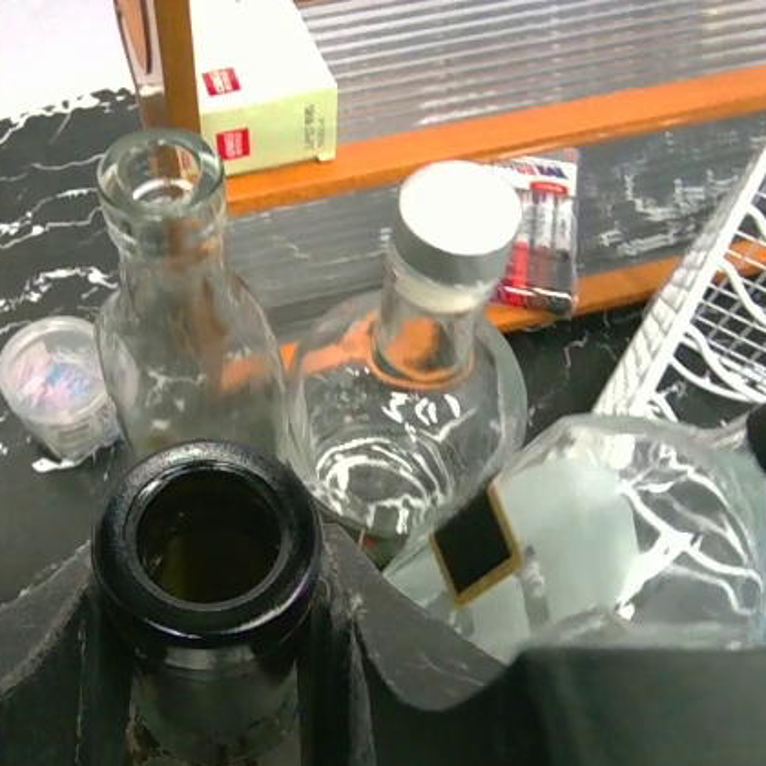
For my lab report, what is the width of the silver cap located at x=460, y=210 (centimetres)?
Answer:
3.1 cm
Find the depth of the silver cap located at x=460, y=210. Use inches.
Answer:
8.2 in
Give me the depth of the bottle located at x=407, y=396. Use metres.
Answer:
0.260 m
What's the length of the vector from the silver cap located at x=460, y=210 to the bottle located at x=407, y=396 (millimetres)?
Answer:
69 mm
